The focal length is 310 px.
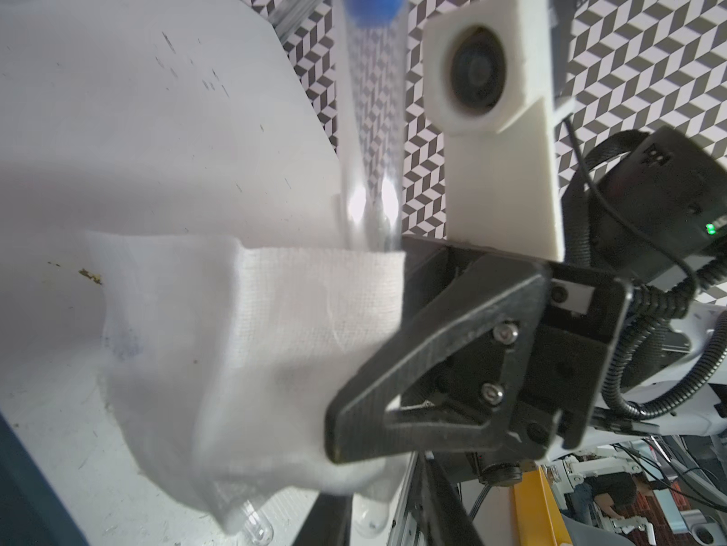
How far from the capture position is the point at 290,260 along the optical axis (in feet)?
0.208

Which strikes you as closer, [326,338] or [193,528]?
[326,338]

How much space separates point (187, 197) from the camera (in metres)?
0.274

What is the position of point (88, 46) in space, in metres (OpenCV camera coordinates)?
(-0.217, -0.167, 0.258)

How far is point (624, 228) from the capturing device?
0.477 feet

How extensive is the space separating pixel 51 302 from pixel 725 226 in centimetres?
33.3

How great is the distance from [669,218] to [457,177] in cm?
10.3

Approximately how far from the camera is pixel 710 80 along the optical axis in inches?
18.28

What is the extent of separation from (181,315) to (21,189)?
20.0cm

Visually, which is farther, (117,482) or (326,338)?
(117,482)

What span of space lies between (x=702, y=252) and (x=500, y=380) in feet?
0.435

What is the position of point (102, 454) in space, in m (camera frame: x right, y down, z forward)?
(-0.136, 0.089, 0.158)

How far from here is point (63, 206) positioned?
19.4cm

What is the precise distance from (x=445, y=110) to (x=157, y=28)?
384 millimetres

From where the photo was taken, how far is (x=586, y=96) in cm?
52.0

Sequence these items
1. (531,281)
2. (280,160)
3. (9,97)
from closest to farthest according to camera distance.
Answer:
1. (531,281)
2. (9,97)
3. (280,160)

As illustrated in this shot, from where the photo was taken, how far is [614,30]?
0.489m

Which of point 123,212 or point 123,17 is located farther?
point 123,17

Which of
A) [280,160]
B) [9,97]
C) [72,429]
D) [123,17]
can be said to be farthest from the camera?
[280,160]

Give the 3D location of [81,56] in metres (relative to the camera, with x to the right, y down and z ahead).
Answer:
(-0.215, -0.154, 0.248)

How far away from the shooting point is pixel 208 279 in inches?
2.43

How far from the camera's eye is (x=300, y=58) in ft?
2.184

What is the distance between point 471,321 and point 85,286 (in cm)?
21.9
